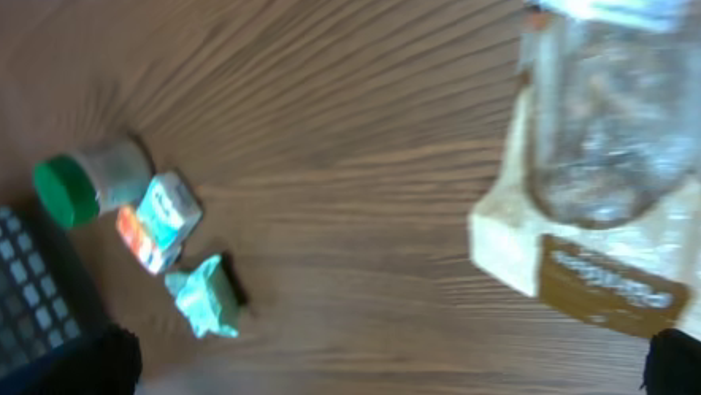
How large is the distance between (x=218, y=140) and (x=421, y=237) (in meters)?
0.204

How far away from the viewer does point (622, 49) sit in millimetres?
192

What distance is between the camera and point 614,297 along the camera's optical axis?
0.241 m

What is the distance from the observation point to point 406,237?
34.8 centimetres

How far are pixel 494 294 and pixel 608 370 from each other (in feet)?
0.250

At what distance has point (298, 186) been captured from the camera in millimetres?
401

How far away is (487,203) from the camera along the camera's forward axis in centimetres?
28.9

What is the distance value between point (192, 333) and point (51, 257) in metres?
0.277

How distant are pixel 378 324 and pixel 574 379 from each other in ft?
0.504

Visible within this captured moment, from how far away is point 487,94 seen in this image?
0.264m

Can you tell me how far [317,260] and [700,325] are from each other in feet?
0.901

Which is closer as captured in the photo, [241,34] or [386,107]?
[386,107]

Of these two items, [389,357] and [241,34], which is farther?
[389,357]

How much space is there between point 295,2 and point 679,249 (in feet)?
0.840

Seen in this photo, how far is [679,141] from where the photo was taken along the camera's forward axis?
7.55 inches

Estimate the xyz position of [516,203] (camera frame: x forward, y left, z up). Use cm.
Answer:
(26.6, -8.8, -0.3)

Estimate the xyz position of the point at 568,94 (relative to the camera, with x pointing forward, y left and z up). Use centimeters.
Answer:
(22.2, -9.9, 4.6)

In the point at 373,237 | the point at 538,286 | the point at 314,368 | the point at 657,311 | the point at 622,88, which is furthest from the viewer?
the point at 314,368

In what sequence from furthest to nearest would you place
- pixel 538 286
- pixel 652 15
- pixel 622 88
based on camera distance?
pixel 538 286 > pixel 622 88 > pixel 652 15

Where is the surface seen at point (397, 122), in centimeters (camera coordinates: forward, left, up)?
(31.1, -2.9, 4.6)

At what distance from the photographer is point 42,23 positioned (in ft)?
1.878

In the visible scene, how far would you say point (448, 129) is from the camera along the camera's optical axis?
0.289 metres

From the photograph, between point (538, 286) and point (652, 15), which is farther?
point (538, 286)
